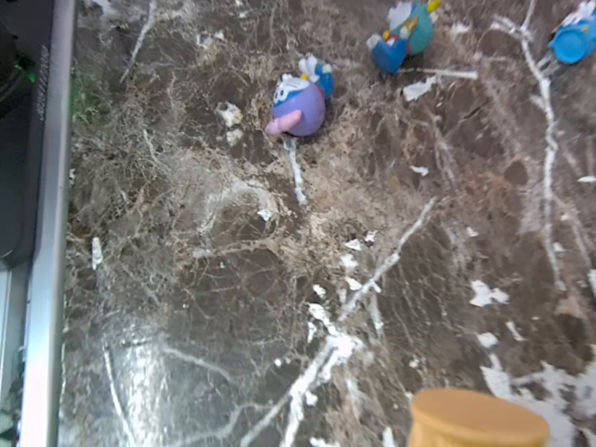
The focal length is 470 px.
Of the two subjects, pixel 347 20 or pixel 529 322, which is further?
pixel 347 20

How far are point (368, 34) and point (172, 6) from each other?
12.1 centimetres

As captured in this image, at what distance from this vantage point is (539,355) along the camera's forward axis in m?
0.222

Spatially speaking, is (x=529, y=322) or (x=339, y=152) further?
(x=339, y=152)

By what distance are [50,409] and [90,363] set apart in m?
0.022

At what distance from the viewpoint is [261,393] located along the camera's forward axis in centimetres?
22.8

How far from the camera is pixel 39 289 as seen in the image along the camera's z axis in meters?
0.261

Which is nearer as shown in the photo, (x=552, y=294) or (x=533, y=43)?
(x=552, y=294)

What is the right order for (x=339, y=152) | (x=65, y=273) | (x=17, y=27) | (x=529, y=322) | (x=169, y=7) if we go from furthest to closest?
(x=169, y=7) > (x=17, y=27) > (x=339, y=152) > (x=65, y=273) > (x=529, y=322)

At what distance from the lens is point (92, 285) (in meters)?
0.260

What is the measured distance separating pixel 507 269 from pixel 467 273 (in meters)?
0.024

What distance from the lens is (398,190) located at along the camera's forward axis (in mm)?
273

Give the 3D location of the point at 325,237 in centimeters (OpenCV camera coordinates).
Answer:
(1.7, 0.7, 26.3)

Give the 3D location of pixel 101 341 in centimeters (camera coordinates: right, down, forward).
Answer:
(-8.5, 5.2, 24.7)

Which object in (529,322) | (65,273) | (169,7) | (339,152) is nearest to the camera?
(529,322)

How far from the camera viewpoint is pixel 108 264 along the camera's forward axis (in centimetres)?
26.4

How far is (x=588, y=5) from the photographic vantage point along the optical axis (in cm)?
30.9

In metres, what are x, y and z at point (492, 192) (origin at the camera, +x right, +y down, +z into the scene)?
(0.116, -0.018, 0.268)

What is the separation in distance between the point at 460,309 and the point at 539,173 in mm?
103

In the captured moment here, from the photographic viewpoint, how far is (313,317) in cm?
24.3

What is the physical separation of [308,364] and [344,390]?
0.069 ft

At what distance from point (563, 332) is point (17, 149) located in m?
0.291

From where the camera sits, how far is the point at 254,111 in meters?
0.303
